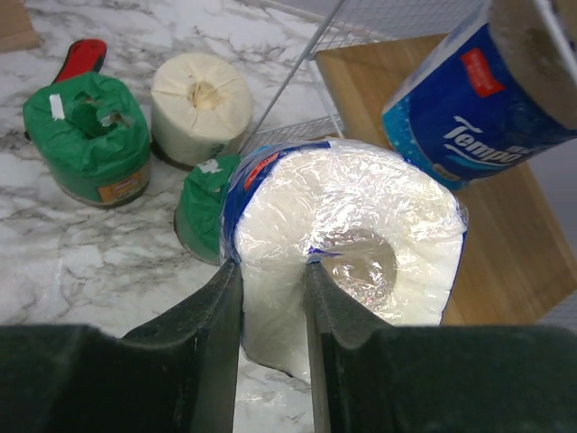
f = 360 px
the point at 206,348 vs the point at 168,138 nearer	the point at 206,348
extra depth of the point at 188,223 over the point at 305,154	0.231 metres
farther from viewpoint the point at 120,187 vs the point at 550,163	the point at 550,163
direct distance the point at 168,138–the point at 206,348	0.390 metres
